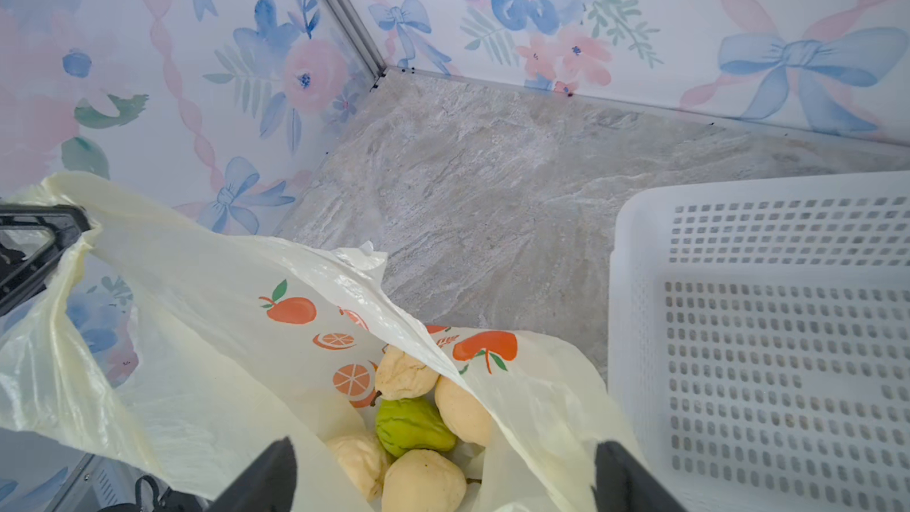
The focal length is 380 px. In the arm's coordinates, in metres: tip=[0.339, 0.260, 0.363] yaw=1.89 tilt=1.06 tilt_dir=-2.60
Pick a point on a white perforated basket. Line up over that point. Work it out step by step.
White perforated basket: at (818, 375)
Spot straight below the gripper: (579, 490)
Gap right in the image ≈ 0.217 m
Gap up in the image ≈ 0.082 m
Image right, in the arm's axes = (cos(yaw), sin(yaw)) = (cos(1.89), sin(1.89)) = (-0.314, 0.949)
Image up, in the arm's axes = (-sin(yaw), cos(yaw)) = (-0.949, -0.314)
Move = gap right × image right + gap up × image up = 0.217 × (-0.314, 0.949) + 0.082 × (-0.949, -0.314) = (-0.146, 0.180) m
Target = tip + move = (0.339, 0.260) + (-0.146, 0.180) = (0.193, 0.440) m
Length of the move = √((-0.146)² + 0.180²) = 0.232 m
Lined up before the move (within 0.02 m)? 0.232 ≥ 0.02, so no
